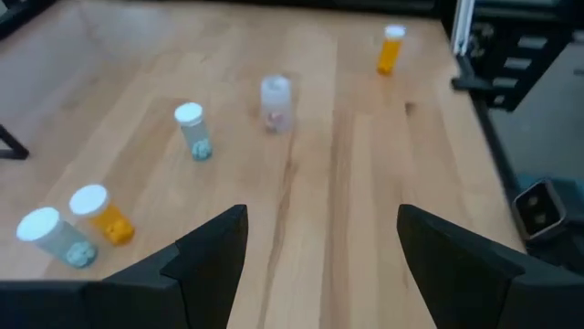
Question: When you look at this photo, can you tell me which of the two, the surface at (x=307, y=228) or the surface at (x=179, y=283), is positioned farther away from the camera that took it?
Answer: The surface at (x=307, y=228).

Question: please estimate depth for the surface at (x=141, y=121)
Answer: 360 mm.

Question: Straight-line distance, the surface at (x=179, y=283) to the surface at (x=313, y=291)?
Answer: 205 mm.

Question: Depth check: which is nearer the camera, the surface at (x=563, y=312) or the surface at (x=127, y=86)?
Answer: The surface at (x=563, y=312).

